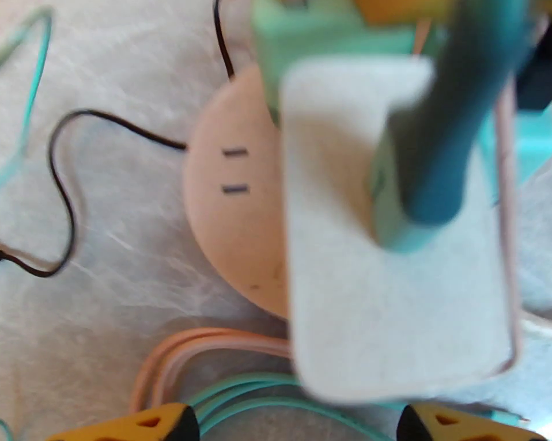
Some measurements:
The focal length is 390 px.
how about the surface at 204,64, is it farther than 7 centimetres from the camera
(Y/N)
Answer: Y
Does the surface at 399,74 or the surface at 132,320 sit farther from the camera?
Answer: the surface at 132,320
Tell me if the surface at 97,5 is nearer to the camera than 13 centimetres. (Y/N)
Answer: N
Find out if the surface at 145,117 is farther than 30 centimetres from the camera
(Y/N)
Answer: N
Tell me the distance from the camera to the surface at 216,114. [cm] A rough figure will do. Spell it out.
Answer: twelve centimetres
